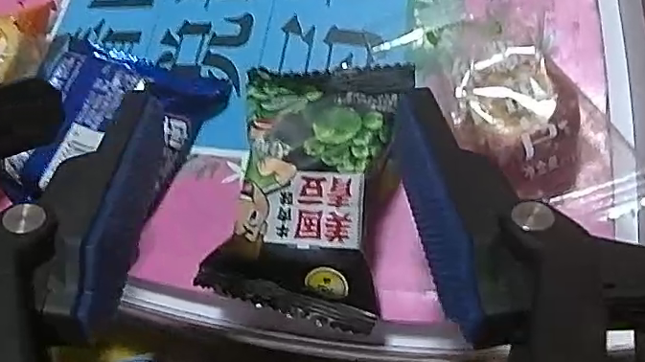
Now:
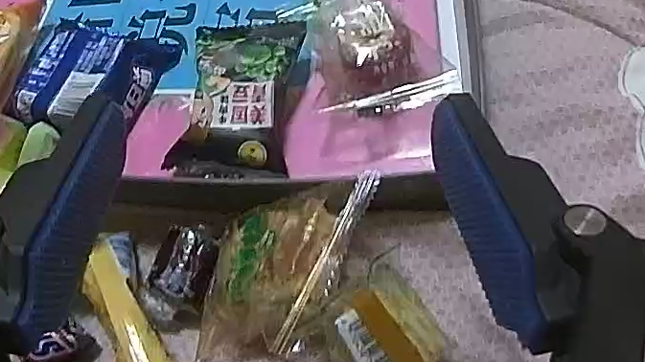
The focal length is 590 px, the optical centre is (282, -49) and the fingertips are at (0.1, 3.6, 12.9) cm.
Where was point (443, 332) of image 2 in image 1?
out of view
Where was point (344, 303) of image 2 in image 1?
out of view
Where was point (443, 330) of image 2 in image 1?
out of view
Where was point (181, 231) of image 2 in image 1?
out of view
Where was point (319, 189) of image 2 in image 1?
out of view
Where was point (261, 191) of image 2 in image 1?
out of view
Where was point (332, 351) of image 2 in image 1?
out of view
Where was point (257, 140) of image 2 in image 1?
[334, 267]
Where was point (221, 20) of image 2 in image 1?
[289, 44]
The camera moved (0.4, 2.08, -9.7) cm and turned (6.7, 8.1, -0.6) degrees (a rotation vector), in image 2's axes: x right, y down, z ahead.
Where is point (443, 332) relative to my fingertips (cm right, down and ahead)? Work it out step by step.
In image 1: out of view, so can't triangulate
Depth: about 15.0 cm
Right of the camera: about 5.0 cm
Down from the camera: about 11.8 cm
From the fingertips = (right, down, depth) - fingertips = (5.0, 11.8, 15.0) - (0.1, 3.6, 12.9) = (4.9, 8.2, 2.1) cm
Between the fingers? no
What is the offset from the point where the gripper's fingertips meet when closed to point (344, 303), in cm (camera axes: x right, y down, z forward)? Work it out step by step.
In image 1: out of view, so can't triangulate
Depth: about 15.2 cm
Right of the camera: about 1.8 cm
Down from the camera: about 10.4 cm
From the fingertips = (right, down, depth) - fingertips = (1.8, 10.4, 15.2) - (0.1, 3.6, 12.9) = (1.7, 6.8, 2.3) cm
Between the fingers? no
